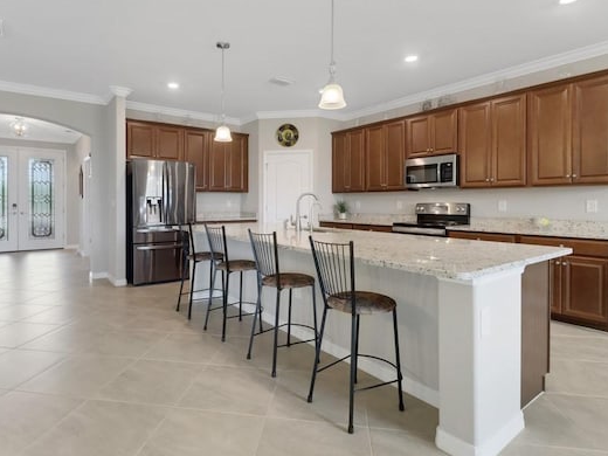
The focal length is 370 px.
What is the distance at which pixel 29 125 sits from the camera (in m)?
7.09

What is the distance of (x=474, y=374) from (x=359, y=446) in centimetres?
64

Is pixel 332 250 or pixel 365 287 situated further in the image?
pixel 365 287

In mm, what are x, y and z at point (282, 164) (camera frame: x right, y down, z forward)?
(-381, -1090, 6277)

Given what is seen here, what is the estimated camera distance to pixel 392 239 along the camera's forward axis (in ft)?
9.37

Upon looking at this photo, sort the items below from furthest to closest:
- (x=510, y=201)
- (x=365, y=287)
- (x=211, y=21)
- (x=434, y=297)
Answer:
(x=510, y=201), (x=211, y=21), (x=365, y=287), (x=434, y=297)

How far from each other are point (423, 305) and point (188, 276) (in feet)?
12.8

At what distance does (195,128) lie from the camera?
19.5 ft

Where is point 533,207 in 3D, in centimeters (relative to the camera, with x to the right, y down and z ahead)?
(258, -24, 439)

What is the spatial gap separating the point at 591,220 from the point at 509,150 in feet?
3.44

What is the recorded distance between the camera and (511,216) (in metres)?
4.58

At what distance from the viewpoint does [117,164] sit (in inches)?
192

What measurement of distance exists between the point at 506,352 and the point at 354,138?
4491 millimetres

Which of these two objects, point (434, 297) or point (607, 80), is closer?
point (434, 297)

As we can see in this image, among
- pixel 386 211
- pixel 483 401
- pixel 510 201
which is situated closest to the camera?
pixel 483 401

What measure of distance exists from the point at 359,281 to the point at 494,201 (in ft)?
9.69

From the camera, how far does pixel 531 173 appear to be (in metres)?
4.12

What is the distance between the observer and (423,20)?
126 inches

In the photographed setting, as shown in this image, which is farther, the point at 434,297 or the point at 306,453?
the point at 434,297

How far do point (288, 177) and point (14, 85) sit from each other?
4.00 m

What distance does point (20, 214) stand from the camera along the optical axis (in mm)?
8172

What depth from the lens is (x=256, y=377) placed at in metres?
2.50

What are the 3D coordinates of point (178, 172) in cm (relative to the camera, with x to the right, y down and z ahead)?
(-186, -82, 531)
